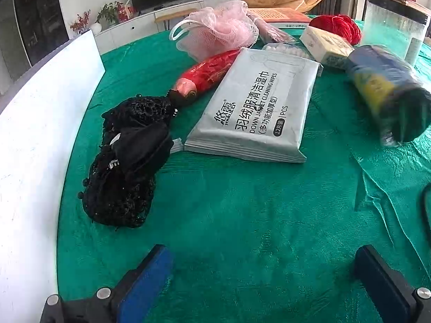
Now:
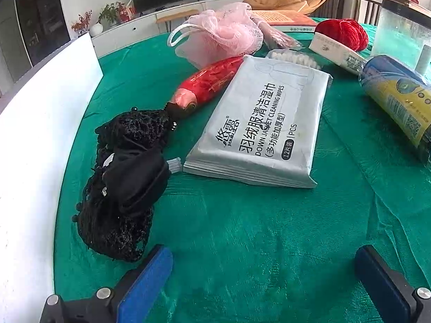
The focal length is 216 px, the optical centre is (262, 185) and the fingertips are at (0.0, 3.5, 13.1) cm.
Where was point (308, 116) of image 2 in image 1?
[298, 99]
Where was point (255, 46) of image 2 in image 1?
[250, 41]
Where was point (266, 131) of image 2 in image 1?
[259, 111]
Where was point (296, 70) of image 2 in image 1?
[288, 60]
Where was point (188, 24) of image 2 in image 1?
[188, 20]
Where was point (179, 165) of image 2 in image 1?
[180, 144]
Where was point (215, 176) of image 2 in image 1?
[213, 153]
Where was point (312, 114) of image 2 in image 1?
[302, 97]
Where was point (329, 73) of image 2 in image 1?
[320, 62]
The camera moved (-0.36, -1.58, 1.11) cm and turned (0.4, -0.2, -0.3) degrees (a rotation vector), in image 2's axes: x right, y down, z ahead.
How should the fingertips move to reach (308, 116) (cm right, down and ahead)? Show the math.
Match in image 1: (298, 99)
Lens distortion: too large to triangulate
Depth by eye ≈ 14.2 cm
Right of the camera ≈ 3.2 cm
Down from the camera ≈ -4.8 cm
From the fingertips = (right, down, depth) − fingertips = (3.2, -4.8, 14.2) − (0.0, 3.5, 13.1) = (3.2, -8.3, 1.1) cm
Between the fingers? no
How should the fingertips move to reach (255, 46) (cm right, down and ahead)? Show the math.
Match in image 1: (250, 41)
Lens distortion: too large to triangulate
Depth by eye ≈ 19.8 cm
Right of the camera ≈ -0.8 cm
Down from the camera ≈ -14.9 cm
From the fingertips = (right, down, depth) − fingertips = (-0.8, -14.9, 19.8) − (0.0, 3.5, 13.1) = (-0.8, -18.4, 6.7) cm
Between the fingers? no
